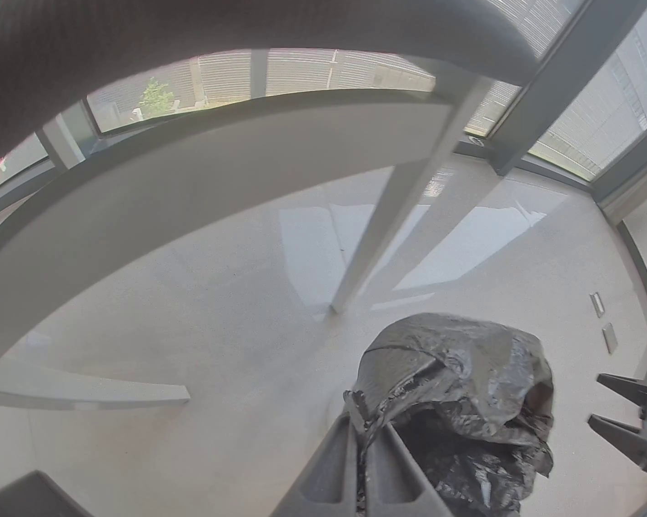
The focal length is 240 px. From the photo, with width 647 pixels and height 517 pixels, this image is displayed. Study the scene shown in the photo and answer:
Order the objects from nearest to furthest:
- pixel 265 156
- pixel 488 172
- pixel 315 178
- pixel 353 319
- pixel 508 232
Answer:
1. pixel 265 156
2. pixel 315 178
3. pixel 353 319
4. pixel 508 232
5. pixel 488 172

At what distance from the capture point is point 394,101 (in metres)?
0.096

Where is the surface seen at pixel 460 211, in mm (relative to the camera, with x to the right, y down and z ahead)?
(420, -158, 656)

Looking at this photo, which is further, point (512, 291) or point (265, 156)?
point (512, 291)

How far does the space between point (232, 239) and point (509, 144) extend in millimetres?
1053

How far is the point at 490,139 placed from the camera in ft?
2.666

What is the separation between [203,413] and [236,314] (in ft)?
0.608

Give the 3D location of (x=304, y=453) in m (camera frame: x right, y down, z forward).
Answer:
(-0.040, 0.320, 0.314)

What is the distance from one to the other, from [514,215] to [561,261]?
0.949 feet

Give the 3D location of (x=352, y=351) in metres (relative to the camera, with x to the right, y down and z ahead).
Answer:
(0.052, 0.172, 0.411)

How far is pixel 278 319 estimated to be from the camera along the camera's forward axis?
1.391ft

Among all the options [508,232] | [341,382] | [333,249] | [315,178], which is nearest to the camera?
[315,178]

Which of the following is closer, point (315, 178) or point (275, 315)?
point (315, 178)

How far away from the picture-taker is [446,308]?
19.11 inches

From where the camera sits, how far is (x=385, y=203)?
20.3 centimetres

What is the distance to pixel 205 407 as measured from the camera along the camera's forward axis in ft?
1.084

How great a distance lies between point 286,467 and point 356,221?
528 mm

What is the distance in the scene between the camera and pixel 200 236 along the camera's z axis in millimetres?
489

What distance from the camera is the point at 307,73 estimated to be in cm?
58.5

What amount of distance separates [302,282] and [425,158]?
35.9cm

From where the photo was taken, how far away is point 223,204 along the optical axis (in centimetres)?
9.1

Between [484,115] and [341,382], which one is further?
[484,115]

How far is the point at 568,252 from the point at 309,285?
111.5 centimetres
